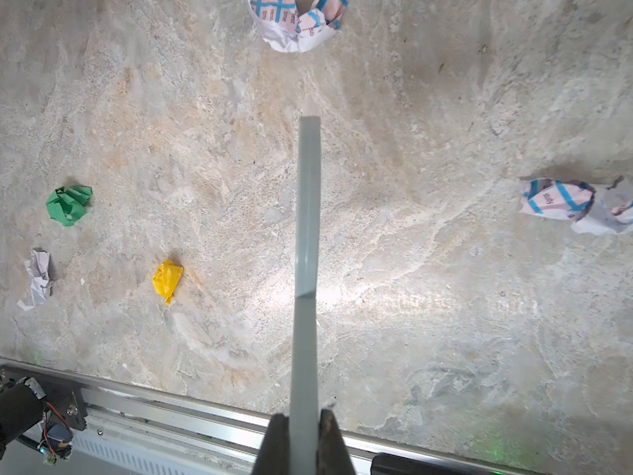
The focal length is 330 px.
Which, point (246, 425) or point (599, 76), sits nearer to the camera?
point (599, 76)

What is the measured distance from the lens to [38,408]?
45.7 centimetres

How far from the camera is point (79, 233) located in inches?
14.68

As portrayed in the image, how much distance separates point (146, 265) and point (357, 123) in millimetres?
258

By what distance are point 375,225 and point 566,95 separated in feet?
0.42

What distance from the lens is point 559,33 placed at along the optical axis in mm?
194

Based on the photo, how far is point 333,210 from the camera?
261mm

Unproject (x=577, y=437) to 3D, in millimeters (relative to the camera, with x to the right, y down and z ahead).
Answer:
(178, 128, 240)

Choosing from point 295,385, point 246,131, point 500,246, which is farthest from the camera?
point 246,131

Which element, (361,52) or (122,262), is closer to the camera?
(361,52)

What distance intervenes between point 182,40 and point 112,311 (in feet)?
0.96

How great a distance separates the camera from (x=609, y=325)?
219 mm

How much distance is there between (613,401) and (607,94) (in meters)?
0.18

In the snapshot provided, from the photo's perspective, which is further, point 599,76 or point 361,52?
point 361,52

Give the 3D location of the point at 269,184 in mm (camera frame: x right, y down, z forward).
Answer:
(-40, -40, 275)

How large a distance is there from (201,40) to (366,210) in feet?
0.61

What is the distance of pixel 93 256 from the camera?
0.37 meters

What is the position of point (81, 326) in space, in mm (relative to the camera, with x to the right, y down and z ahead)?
(-307, 108, 414)

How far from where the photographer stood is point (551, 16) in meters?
0.19

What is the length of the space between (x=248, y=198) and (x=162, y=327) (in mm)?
184

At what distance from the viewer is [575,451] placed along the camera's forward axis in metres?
0.24

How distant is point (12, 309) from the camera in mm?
465

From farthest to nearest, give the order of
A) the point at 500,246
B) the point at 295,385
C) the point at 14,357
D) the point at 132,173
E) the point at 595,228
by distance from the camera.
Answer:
the point at 14,357
the point at 132,173
the point at 500,246
the point at 595,228
the point at 295,385
